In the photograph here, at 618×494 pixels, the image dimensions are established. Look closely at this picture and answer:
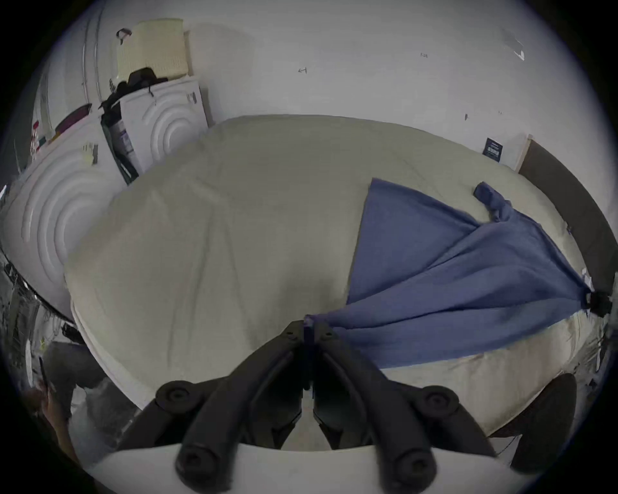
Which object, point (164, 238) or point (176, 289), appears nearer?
point (176, 289)

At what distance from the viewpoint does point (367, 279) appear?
186 millimetres

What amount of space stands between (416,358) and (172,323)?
25.5 centimetres

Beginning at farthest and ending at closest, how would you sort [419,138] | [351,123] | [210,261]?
[351,123], [419,138], [210,261]

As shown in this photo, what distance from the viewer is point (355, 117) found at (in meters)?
0.839

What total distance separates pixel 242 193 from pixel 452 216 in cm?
35.5

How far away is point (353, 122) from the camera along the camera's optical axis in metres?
0.702

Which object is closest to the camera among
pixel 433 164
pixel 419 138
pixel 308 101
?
pixel 433 164

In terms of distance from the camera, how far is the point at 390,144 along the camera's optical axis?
470 mm

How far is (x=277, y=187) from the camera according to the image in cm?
29.7

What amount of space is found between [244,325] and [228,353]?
3.2 cm

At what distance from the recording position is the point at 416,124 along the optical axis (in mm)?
782

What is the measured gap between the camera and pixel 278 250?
212mm

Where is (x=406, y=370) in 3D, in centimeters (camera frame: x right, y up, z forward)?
(9.2, -11.7, 13.2)

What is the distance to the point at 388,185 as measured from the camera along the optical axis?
0.283 metres

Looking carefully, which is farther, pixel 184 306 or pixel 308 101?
pixel 308 101

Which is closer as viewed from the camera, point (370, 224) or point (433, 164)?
point (370, 224)

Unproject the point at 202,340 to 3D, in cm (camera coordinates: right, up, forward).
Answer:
(-10.6, -9.3, 14.7)

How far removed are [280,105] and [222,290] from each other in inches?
43.80

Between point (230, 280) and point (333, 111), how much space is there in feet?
3.494

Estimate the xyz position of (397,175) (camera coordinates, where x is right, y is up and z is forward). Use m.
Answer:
(0.181, 0.148, 0.329)

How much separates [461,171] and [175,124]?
1.215 m

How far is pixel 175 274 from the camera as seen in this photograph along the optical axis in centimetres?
19.5
